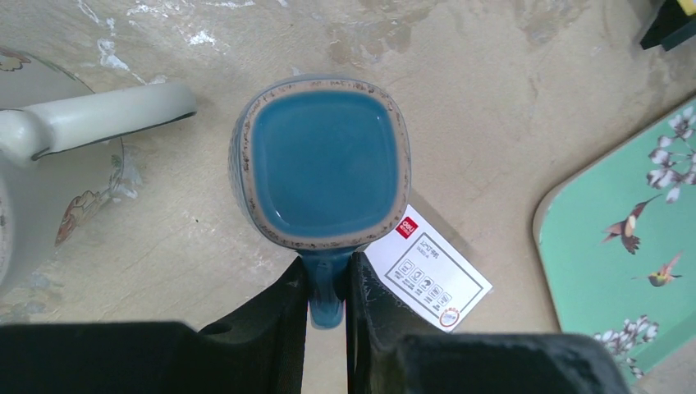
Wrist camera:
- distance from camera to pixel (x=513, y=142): 0.286 meters
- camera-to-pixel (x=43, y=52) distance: 0.181 meters
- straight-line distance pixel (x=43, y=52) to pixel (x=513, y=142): 0.311 meters
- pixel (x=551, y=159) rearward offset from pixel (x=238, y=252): 0.059 meters
